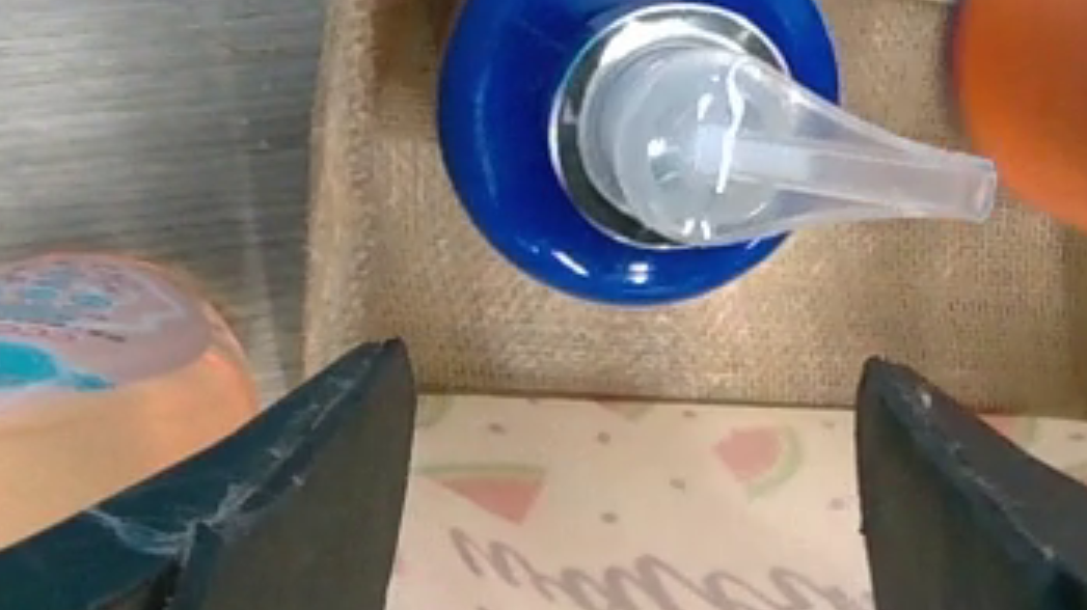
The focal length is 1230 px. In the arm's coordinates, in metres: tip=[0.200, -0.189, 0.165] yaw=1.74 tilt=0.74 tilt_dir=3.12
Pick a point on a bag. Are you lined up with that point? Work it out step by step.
Bag: pixel (630, 518)
Going straight down, the gripper lands at: (531, 211)
Gap right in the picture: about 0.016 m
Gap up in the picture: about -0.060 m
Picture right, in the arm's axes = (cos(yaw), sin(yaw)) = (cos(1.74), sin(1.74)) = (-0.168, 0.986)
Picture up, in the arm's axes = (-sin(yaw), cos(yaw)) = (-0.986, -0.168)
Move = gap right * picture right + gap up * picture up = 0.016 * (-0.168, 0.986) + (-0.060) * (-0.986, -0.168) = (0.056, 0.026) m
Target = tip + move = (0.200, -0.189) + (0.056, 0.026) = (0.256, -0.163) m
Length of the move = sqrt(0.056^2 + 0.026^2) = 0.062 m
Lined up (within 0.02 m)? 0.062 >= 0.02, so no
